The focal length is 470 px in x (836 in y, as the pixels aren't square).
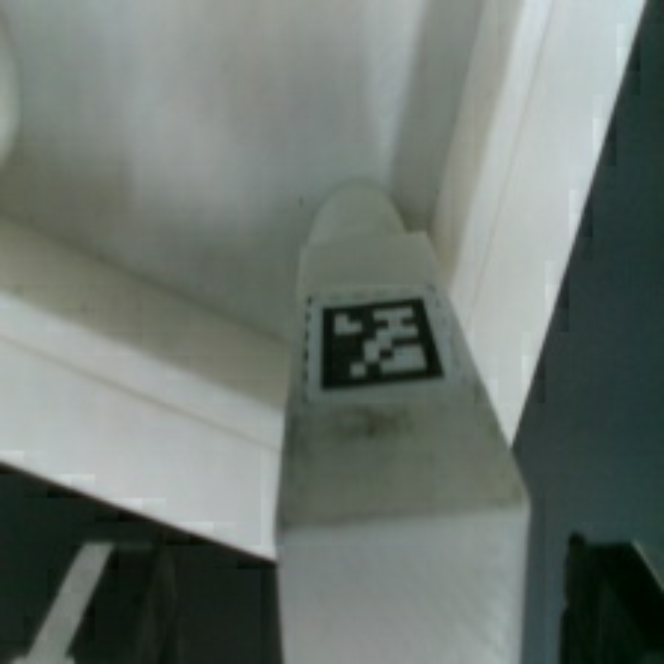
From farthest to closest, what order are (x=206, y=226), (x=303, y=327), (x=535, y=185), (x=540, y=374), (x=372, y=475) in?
(x=540, y=374)
(x=206, y=226)
(x=535, y=185)
(x=303, y=327)
(x=372, y=475)

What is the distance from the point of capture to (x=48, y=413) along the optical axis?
120 mm

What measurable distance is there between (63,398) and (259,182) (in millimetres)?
60

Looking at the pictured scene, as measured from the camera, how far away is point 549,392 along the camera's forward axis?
161mm

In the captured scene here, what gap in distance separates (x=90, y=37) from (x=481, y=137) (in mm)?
103

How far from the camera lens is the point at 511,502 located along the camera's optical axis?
59mm

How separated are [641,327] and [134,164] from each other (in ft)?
0.536

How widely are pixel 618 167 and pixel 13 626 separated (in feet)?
0.734

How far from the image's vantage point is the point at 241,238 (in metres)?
0.140

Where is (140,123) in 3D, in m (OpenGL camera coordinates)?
(-0.055, 0.032, -0.131)

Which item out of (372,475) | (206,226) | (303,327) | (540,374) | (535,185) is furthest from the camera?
(540,374)

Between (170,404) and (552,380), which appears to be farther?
(552,380)

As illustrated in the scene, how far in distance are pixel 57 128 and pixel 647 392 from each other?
0.635 ft

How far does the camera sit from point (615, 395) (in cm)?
16.3

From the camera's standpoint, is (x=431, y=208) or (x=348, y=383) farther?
(x=431, y=208)

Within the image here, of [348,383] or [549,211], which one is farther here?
[549,211]

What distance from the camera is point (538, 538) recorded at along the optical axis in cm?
17.5

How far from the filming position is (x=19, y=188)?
0.133 m

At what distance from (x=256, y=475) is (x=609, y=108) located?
0.103 m

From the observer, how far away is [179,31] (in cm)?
12.7

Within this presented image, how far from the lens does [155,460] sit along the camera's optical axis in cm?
12.5

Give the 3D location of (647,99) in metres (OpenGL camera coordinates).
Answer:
(0.093, 0.038, -0.140)

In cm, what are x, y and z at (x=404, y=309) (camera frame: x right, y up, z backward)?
(1.3, 0.2, -9.3)
